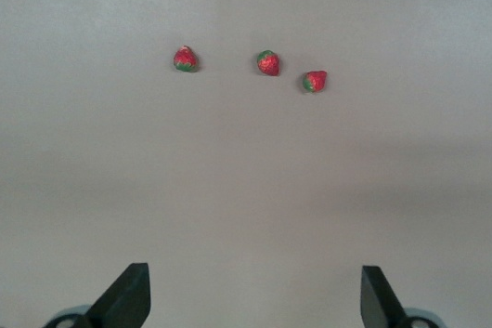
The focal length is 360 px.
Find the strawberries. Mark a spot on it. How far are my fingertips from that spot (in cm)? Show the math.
Where the fingertips would meet: at (259, 272), depth ≈ 16.4 cm
Strawberries: at (268, 62), depth ≈ 52.0 cm
Forward = object depth - fingertip depth = 52.0 - 16.4 = 35.6 cm
Right of the fingertips ≈ -0.9 cm
Down from the fingertips ≈ -17.4 cm
Straight-line distance = √(forward² + right² + down²) = √(35.6² + (-0.9)² + (-17.4)²) = 39.6 cm
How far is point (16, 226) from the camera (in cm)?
59.8
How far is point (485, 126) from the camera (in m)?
0.576
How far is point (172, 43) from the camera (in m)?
0.536
